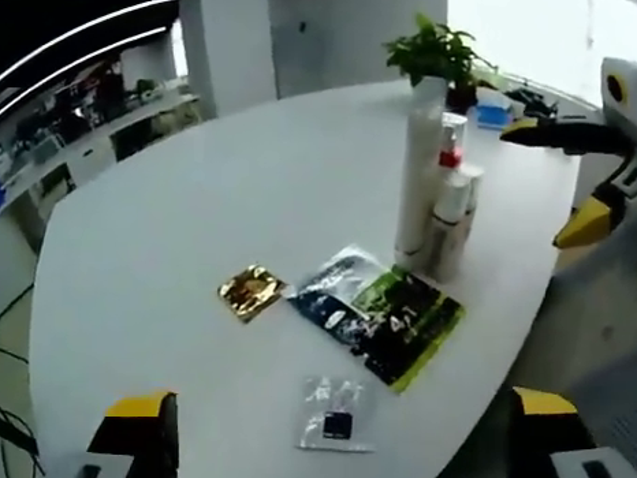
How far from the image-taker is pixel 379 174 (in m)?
0.51

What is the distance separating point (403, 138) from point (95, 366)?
74.5 centimetres

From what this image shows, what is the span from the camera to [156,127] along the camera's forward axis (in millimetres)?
2541

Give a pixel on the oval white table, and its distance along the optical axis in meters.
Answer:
(182, 195), 0.524 meters

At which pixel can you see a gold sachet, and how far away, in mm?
(249, 291), 314 mm

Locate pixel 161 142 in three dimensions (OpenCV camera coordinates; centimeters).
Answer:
(-57.1, -36.6, 91.1)

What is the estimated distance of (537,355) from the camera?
21.3 cm

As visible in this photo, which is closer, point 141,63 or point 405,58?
point 405,58

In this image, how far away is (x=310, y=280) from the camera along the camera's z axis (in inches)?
12.51

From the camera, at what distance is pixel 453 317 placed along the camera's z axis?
258mm

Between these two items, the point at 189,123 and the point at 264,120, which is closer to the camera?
the point at 264,120

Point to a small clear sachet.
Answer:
[332,417]

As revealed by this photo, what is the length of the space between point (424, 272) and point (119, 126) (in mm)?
2554

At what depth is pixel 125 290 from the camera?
333mm

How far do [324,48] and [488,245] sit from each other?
10.121ft

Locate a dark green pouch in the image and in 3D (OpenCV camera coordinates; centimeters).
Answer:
(376, 321), at (5.5, 7.8, 26.3)

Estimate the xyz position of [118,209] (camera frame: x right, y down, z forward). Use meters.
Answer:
(-0.447, -0.079, 0.534)

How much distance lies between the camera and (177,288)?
0.33 metres

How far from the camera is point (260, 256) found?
359 millimetres

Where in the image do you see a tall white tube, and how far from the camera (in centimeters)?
(418, 175), 23.7 centimeters

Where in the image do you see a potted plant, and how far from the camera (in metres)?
(439, 52), 0.835 metres

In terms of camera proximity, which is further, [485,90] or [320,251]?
[485,90]

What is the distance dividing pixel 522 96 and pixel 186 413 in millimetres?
1608
